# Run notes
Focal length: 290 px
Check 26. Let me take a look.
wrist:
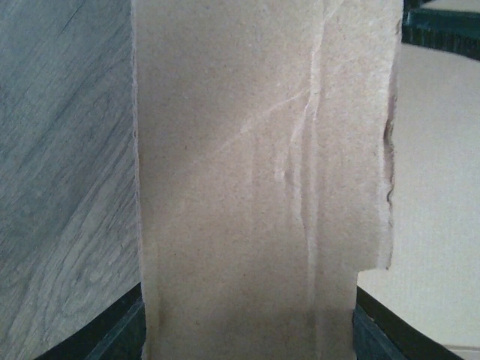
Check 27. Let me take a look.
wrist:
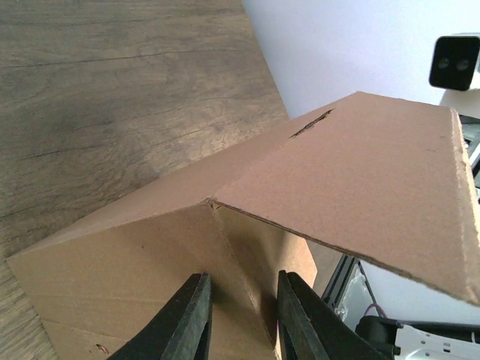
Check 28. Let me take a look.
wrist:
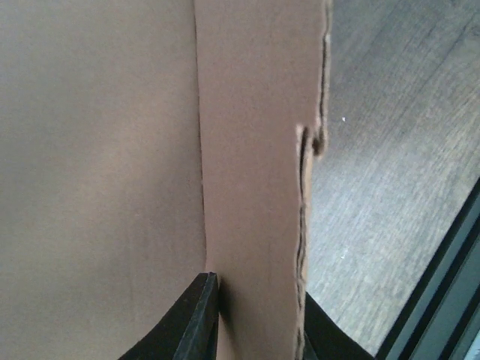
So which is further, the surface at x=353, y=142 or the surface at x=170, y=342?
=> The surface at x=353, y=142
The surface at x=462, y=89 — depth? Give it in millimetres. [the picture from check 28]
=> ~237 mm
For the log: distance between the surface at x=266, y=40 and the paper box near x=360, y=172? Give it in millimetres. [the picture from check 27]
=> ~688 mm
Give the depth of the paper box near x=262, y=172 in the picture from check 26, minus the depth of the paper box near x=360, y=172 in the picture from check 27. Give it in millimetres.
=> -32 mm
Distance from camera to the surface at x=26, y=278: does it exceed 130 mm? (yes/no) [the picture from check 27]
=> Yes
